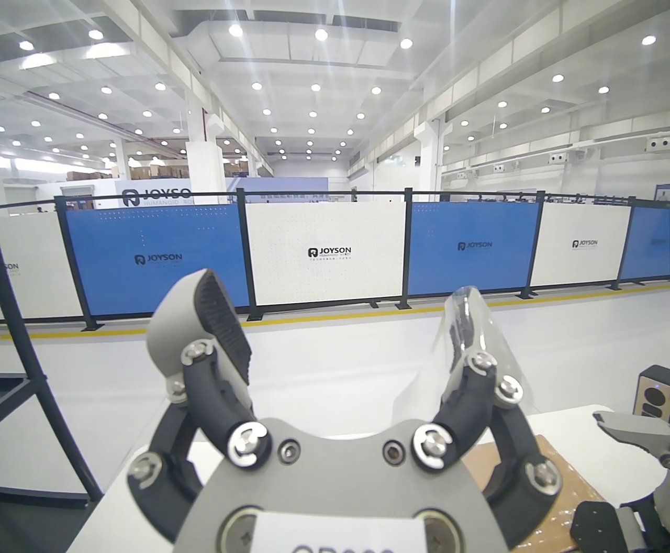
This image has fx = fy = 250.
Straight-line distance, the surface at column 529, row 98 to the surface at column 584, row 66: 1.52 m.
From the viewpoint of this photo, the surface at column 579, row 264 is 2.83 m away.
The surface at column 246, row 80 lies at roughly 6.53 m from the camera.
